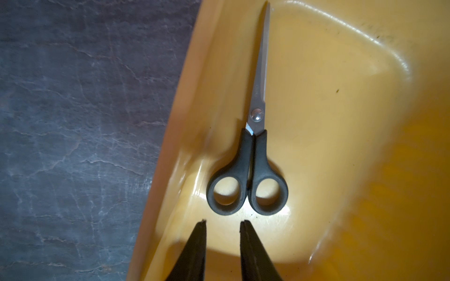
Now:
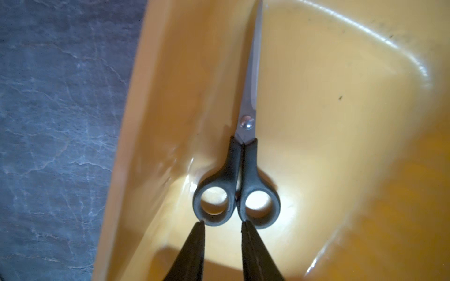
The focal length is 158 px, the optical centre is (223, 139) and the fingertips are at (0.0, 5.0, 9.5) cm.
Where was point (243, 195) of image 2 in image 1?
[254, 183]
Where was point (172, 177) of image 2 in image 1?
[187, 171]
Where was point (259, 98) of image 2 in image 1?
[267, 93]
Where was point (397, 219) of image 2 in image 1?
[390, 197]
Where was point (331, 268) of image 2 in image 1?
[334, 249]
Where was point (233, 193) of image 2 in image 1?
[244, 182]
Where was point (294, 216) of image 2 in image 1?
[300, 201]
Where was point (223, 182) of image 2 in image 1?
[235, 172]
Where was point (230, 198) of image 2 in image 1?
[242, 187]
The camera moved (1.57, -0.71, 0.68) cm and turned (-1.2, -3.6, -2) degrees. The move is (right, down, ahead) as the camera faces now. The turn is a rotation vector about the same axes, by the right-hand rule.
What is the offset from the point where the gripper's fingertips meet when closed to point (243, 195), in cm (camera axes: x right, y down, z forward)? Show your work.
In image 1: (254, 183)
Lens distortion: small
With the camera's turn undone = (254, 183) rotated by (1.2, 3.6, 2) degrees = (263, 181)
Parallax in x = 263 - 243 = 20 px
Pixels from centre = 263 - 223 = 40 px
Depth = (focal length * move right - pixels from centre * move ahead) / parallax = (158 * 1.57 - 40 * 0.68) / 20 = (248.06 - 27.2) / 20 = 220.86 / 20 = 11.0 cm
Right of the camera ≈ 1.4 cm
Down from the camera ≈ 3.7 cm
Offset = (right, down, depth) - fingertips = (1.4, 3.7, 11.0) - (0.0, 5.0, 9.5) = (1.4, -1.3, 1.5) cm
Would closing now pinch that exact spot? no
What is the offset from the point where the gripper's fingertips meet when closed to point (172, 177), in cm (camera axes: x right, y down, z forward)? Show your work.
In image 1: (187, 171)
Lens distortion: small
With the camera's turn undone = (187, 171) rotated by (1.2, 3.6, 2) degrees = (196, 166)
Parallax in x = 196 - 172 = 24 px
Pixels from centre = 196 - 223 = -27 px
Depth = (focal length * move right - pixels from centre * move ahead) / parallax = (158 * 1.57 - (-27) * 0.68) / 24 = (248.06 - (-18.36)) / 24 = 266.42 / 24 = 11.1 cm
Right of the camera ≈ -3.6 cm
Down from the camera ≈ 2.5 cm
Offset = (right, down, depth) - fingertips = (-3.6, 2.5, 11.1) - (0.0, 5.0, 9.5) = (-3.6, -2.5, 1.6) cm
Would closing now pinch that exact spot? no
